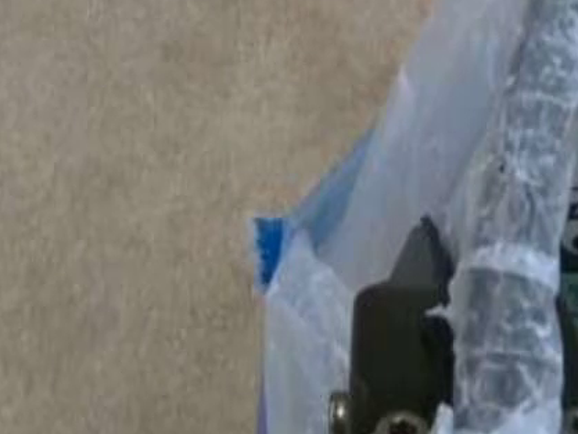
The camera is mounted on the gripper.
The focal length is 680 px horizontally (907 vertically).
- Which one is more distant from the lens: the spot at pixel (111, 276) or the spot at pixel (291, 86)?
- the spot at pixel (291, 86)
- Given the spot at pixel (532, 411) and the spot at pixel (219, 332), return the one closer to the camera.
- the spot at pixel (532, 411)
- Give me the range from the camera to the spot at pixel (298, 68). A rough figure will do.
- approximately 52 centimetres
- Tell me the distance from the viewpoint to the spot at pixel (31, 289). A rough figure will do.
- approximately 44 centimetres
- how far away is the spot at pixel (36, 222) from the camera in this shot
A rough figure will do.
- approximately 46 centimetres
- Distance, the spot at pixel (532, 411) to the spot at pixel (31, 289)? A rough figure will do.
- approximately 39 centimetres
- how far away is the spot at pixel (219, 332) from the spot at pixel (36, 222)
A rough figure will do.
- approximately 13 centimetres
